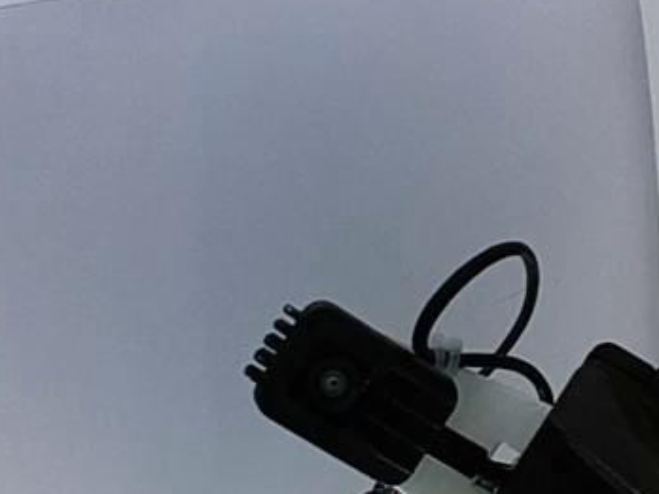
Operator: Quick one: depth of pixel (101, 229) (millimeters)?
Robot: 698
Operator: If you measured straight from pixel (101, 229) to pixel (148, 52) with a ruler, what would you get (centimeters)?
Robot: 20.7
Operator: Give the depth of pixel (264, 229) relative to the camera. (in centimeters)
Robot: 67.9
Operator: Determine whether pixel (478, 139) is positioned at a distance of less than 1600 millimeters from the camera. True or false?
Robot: True.
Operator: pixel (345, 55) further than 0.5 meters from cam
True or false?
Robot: True.
